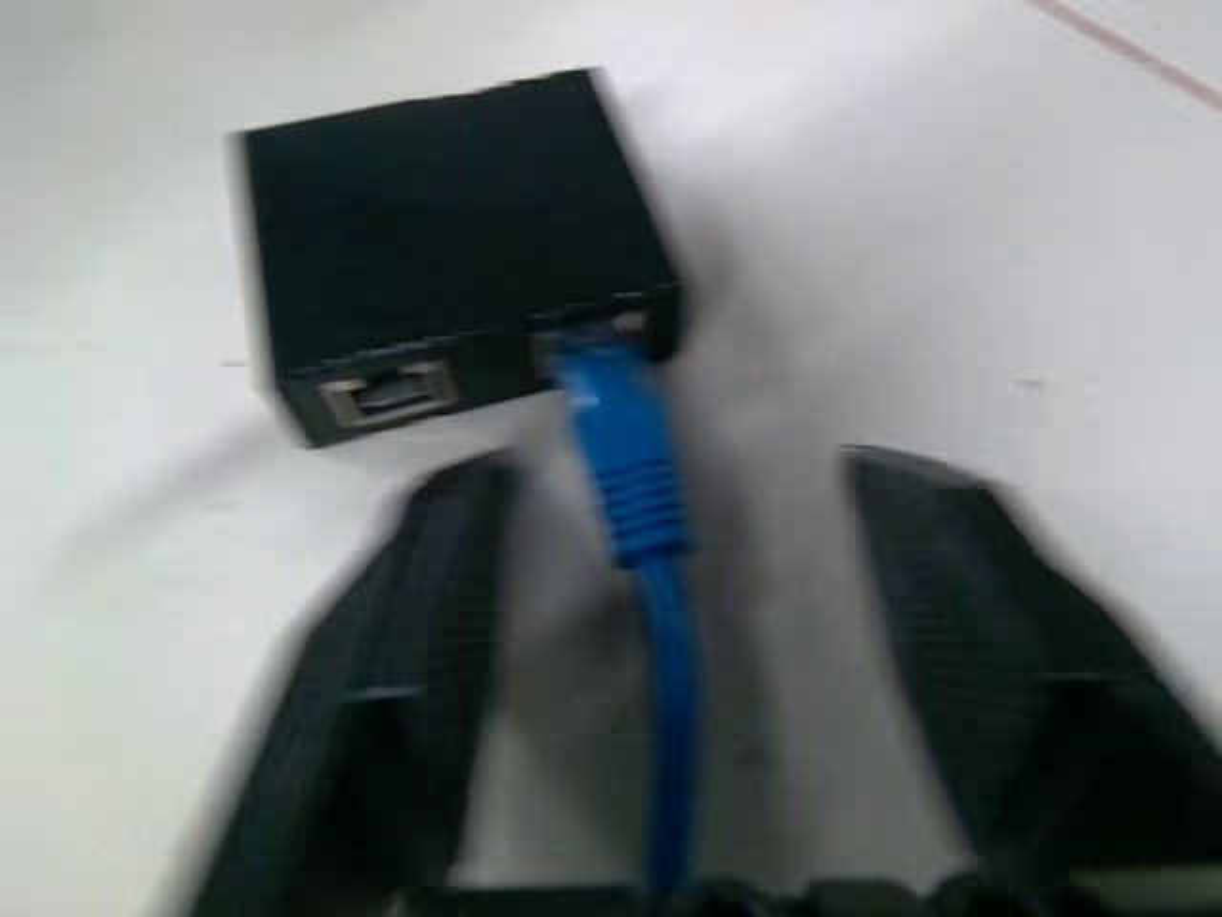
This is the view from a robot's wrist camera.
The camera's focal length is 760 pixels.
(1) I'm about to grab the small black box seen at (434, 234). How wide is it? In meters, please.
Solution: 0.052 m
